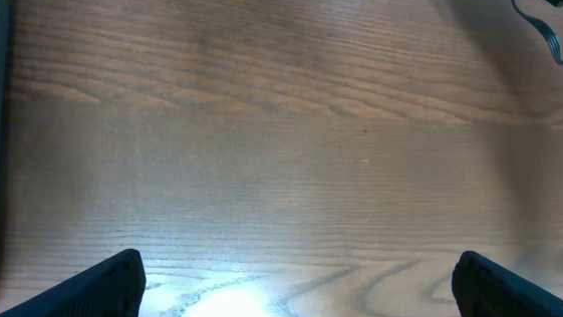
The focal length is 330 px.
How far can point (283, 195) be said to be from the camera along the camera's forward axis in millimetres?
368

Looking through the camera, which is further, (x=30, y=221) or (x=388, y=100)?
(x=388, y=100)

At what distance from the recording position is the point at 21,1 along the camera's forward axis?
1.026 feet

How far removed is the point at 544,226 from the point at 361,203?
0.298 metres

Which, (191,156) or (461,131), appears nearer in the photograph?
(191,156)

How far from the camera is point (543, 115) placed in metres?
0.455

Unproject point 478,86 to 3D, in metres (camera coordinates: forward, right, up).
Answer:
(0.429, 0.269, 0.098)

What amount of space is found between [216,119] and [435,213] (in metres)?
0.297

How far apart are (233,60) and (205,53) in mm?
30

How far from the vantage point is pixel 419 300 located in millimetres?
408

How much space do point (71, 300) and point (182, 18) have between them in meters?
0.331

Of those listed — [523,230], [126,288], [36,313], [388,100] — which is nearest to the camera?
[36,313]

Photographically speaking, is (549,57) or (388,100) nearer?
(388,100)

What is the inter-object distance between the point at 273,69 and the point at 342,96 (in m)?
0.088

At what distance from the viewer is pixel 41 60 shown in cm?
31.6

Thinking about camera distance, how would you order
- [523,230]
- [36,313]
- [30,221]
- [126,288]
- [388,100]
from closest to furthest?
[36,313], [126,288], [30,221], [388,100], [523,230]

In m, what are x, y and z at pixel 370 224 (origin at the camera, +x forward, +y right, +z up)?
(0.393, 0.109, -0.080)

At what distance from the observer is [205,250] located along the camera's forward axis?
0.349 meters

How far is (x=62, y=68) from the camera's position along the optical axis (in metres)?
0.320

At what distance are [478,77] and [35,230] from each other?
1.778ft

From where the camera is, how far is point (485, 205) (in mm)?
431

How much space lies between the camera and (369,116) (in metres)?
0.393

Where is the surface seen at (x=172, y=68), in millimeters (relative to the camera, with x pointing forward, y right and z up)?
(342, -113, 93)
